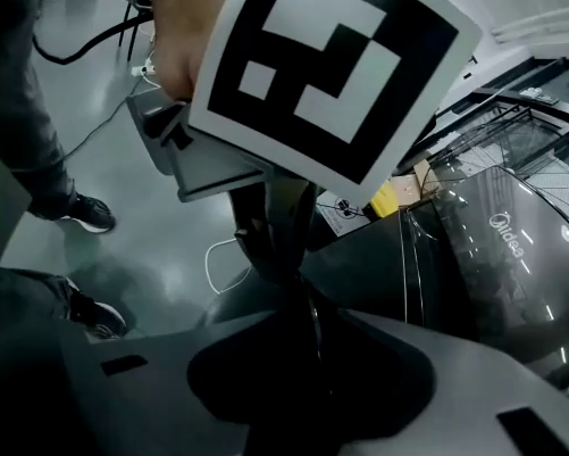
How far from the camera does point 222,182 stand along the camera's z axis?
90 mm

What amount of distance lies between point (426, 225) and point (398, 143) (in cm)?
13.3

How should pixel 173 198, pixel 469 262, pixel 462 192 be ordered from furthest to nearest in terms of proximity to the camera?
pixel 173 198 → pixel 462 192 → pixel 469 262

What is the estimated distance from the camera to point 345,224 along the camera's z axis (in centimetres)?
81.4

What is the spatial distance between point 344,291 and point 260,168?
0.154m

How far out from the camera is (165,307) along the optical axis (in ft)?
1.847

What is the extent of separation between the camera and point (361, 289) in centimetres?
15.3

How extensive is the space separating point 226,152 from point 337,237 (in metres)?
0.872

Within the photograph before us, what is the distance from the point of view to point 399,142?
5.5 cm

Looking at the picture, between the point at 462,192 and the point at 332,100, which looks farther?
the point at 462,192

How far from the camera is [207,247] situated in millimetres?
748

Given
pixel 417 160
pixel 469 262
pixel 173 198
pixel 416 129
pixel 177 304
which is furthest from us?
pixel 417 160

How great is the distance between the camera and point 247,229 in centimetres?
12.5

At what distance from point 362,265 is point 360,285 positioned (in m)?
0.029

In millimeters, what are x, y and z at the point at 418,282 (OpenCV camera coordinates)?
(105, 44, 108)

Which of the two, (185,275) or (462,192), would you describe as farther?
(185,275)

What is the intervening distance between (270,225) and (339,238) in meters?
0.838

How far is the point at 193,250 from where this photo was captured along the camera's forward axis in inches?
27.96

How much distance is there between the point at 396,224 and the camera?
177mm

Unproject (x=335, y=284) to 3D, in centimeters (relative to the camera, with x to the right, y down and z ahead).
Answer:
(5.9, 6.8, 19.2)

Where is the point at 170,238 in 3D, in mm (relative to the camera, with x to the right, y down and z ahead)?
(-475, 41, 675)

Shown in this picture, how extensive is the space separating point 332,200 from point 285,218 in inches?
29.10

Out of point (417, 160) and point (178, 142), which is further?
point (417, 160)
